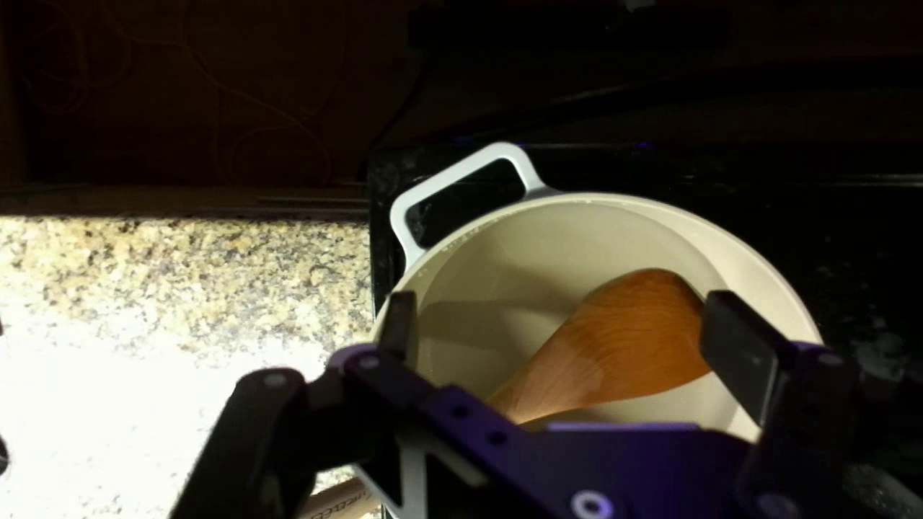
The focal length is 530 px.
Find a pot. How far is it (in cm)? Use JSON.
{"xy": [501, 282], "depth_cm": 37.2}
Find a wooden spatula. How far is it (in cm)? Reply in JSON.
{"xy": [620, 354], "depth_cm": 35.0}
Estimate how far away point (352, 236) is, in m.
0.455
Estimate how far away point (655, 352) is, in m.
0.351
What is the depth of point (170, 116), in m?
1.343
